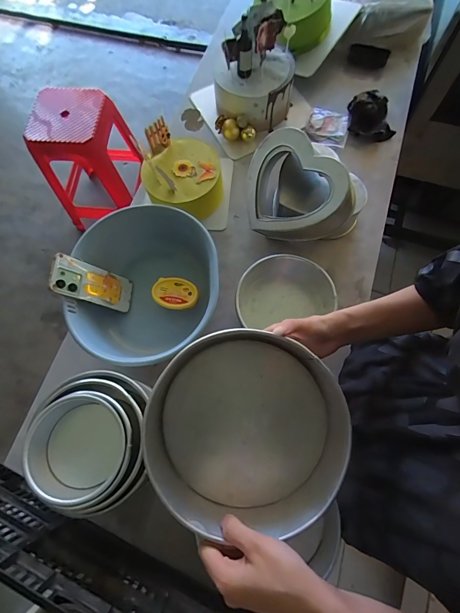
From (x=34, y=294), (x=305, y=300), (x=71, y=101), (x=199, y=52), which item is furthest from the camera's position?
(x=199, y=52)

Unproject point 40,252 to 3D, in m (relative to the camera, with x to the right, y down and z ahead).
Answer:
(-0.904, -0.257, 1.497)

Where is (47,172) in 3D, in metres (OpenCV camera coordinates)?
(-0.706, -0.519, 1.215)

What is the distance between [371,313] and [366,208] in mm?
442

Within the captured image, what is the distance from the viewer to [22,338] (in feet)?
4.514

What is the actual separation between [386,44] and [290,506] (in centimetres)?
111.1

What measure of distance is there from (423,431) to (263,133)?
773 mm

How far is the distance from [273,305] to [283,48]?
613 millimetres

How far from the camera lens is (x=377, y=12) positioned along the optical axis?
81.0 centimetres

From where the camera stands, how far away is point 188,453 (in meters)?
0.373

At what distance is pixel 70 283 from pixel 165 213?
226 millimetres

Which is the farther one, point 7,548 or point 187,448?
point 7,548

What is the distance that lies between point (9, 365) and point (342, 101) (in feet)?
5.193

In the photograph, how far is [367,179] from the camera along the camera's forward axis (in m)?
0.747

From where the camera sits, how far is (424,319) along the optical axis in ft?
1.272

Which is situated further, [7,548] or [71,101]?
[71,101]

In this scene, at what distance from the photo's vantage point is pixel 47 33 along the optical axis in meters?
1.954

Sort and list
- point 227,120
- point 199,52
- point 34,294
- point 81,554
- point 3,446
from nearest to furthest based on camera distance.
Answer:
point 81,554
point 227,120
point 3,446
point 34,294
point 199,52

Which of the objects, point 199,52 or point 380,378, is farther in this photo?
point 199,52

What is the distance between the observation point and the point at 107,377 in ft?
1.534

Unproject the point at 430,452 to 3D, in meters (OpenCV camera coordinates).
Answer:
(0.182, 0.133, 0.284)

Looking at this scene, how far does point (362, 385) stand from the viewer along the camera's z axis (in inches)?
17.50

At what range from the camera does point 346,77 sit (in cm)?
85.5
